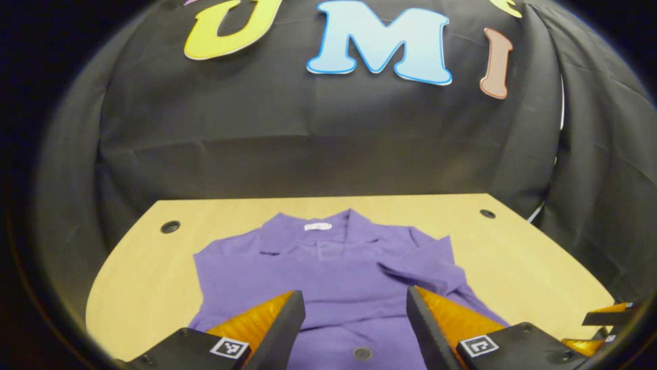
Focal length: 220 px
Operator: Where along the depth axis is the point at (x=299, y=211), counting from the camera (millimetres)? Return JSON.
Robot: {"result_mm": 550}
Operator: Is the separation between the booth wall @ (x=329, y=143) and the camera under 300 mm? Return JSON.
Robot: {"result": false}
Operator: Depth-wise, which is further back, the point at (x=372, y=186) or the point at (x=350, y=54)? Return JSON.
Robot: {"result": "point at (x=372, y=186)"}
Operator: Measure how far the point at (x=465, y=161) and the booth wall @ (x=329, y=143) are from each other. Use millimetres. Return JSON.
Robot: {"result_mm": 449}
